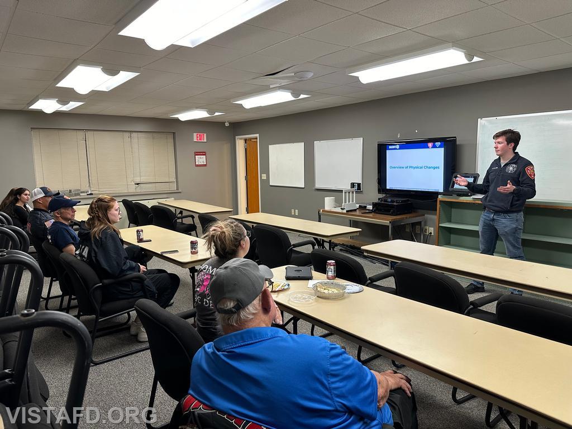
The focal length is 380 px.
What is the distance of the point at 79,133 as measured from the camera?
736cm

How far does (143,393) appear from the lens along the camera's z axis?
2418 millimetres

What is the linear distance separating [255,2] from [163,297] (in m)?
2.37

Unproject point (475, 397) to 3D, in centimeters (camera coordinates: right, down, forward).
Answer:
(119, 115, 239)

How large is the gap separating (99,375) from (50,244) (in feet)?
3.68

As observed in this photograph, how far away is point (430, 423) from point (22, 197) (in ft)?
17.8

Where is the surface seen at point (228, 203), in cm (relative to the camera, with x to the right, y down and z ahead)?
(-143, -27, 941)

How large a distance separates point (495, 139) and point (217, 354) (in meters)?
3.88

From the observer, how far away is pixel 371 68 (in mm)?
3883

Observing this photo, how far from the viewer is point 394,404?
1511 millimetres

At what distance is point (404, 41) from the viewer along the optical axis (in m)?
3.23

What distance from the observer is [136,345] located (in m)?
3.07

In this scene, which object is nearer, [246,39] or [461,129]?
[246,39]

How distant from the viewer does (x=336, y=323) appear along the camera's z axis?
1.80m

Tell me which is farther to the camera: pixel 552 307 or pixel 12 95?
pixel 12 95

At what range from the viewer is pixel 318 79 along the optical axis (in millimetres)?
4574

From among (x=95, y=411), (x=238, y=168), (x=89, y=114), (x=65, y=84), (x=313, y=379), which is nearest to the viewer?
(x=313, y=379)

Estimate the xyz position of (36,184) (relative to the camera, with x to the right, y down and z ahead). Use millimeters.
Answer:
(-4565, -547, 6961)

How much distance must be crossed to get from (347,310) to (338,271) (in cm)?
76

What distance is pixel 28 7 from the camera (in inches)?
93.7

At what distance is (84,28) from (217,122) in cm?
635

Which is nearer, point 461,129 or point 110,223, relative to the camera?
point 110,223

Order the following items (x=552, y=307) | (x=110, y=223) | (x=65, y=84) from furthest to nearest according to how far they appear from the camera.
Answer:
(x=65, y=84) → (x=110, y=223) → (x=552, y=307)
